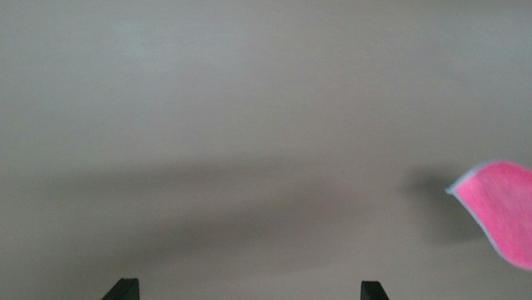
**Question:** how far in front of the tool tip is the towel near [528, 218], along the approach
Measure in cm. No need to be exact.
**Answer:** ~27 centimetres

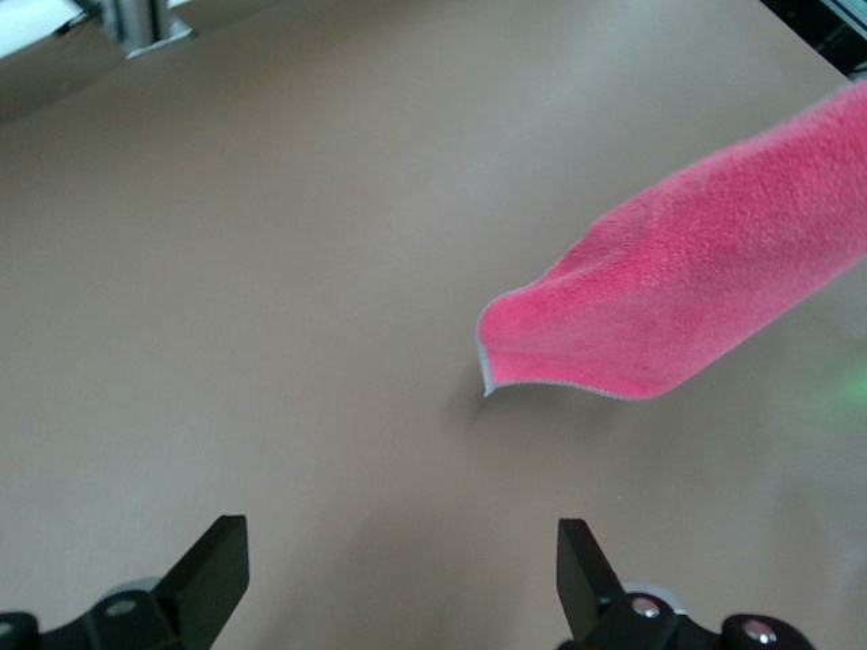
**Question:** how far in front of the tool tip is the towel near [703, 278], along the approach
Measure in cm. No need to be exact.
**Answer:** ~10 centimetres

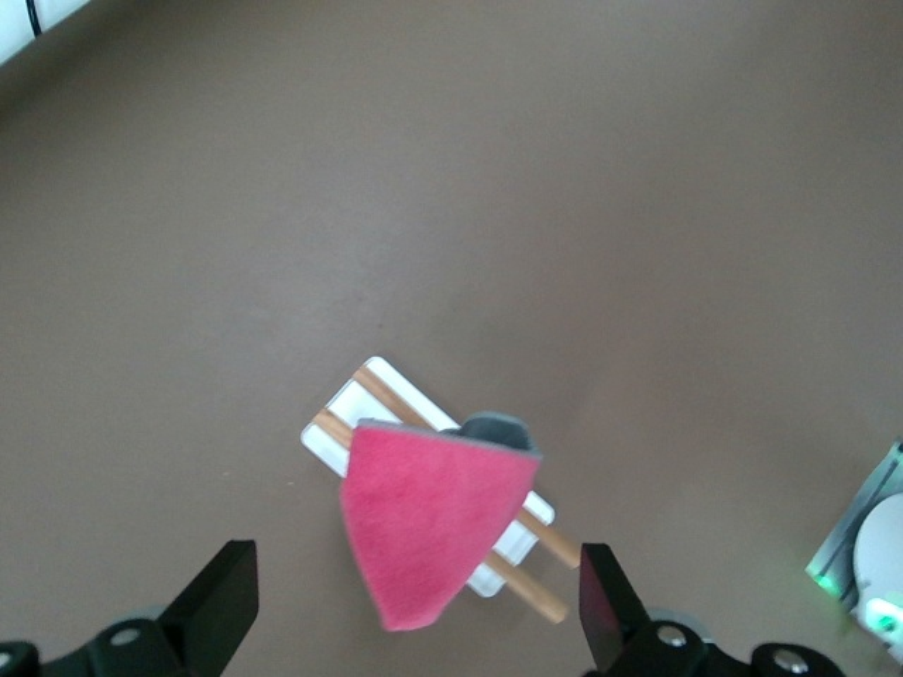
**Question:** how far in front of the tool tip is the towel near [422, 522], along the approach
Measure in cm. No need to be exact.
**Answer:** ~17 centimetres

